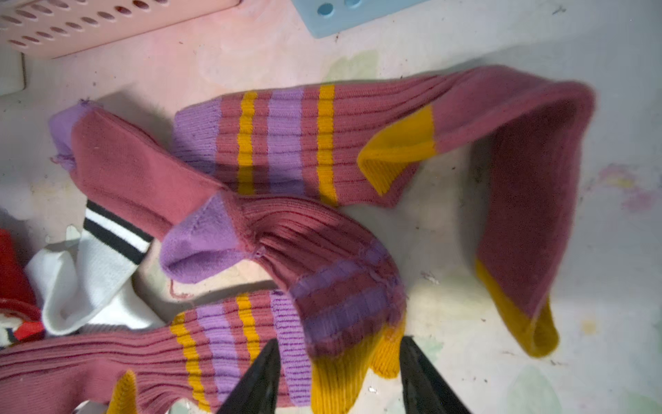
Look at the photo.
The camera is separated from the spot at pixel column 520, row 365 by 13.1 centimeters.
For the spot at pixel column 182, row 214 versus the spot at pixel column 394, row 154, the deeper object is the spot at pixel column 182, row 214.
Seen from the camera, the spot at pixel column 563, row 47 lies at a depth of 12.0 centimeters.
